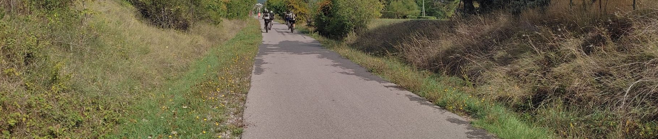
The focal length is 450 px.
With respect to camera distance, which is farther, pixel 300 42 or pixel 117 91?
pixel 300 42

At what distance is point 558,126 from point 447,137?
1.40 m

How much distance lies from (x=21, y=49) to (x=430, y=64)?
779 cm

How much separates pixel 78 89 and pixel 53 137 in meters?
1.69

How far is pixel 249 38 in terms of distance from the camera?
71.2ft

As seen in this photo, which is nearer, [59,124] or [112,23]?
[59,124]

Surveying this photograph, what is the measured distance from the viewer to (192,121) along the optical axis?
5337 mm

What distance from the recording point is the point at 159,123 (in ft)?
17.2

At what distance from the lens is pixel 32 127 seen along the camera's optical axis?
4.59 m

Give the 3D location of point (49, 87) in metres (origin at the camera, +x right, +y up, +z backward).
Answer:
(-3.60, -0.24, -5.79)

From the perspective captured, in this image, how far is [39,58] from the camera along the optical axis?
20.7 ft

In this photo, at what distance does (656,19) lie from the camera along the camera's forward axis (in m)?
6.35

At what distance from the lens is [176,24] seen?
57.8ft

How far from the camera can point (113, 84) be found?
272 inches

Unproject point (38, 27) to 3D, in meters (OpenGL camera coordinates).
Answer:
(-4.73, 0.67, -7.33)

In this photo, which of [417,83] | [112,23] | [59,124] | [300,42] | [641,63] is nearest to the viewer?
[59,124]

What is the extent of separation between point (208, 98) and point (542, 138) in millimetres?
4473

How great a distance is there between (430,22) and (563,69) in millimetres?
7699

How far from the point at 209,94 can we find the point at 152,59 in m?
3.33

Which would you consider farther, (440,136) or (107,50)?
(107,50)

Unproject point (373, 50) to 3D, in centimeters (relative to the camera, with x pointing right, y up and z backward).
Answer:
(154, 67, -1560)

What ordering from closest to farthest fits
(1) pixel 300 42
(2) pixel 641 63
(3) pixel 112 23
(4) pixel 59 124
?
(4) pixel 59 124
(2) pixel 641 63
(3) pixel 112 23
(1) pixel 300 42

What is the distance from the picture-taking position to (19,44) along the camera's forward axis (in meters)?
6.11
